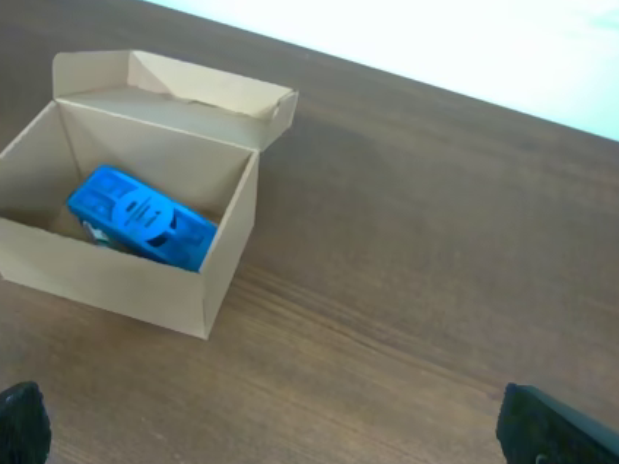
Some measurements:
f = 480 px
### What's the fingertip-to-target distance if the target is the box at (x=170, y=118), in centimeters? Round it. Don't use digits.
Thirty-eight centimetres.

